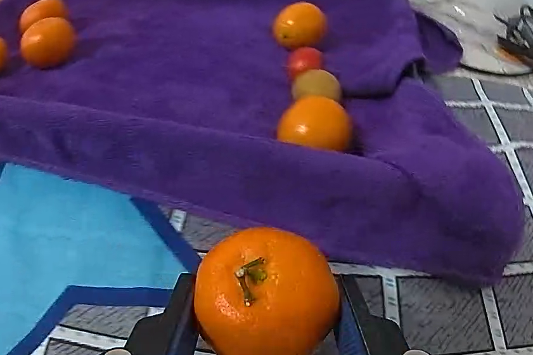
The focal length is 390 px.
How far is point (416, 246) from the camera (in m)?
0.138
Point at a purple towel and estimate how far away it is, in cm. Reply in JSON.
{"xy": [169, 98], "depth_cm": 20.7}
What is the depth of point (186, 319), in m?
0.092
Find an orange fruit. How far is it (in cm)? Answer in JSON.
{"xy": [271, 330], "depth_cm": 9.1}
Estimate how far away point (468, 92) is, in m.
0.225
